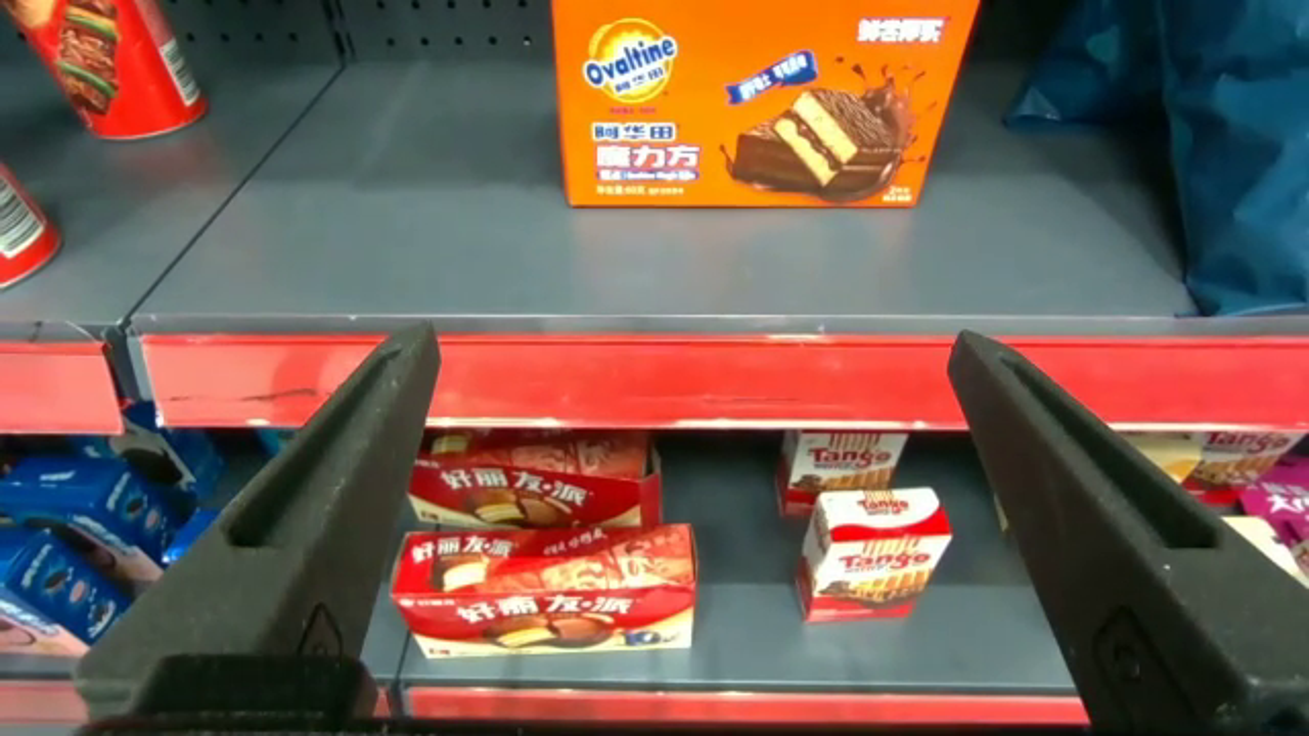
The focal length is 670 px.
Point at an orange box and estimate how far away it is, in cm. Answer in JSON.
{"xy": [743, 105], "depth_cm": 30.4}
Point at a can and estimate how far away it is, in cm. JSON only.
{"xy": [107, 48], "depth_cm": 38.9}
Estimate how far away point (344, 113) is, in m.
0.441
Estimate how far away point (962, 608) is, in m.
0.613
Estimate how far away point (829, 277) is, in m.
0.299
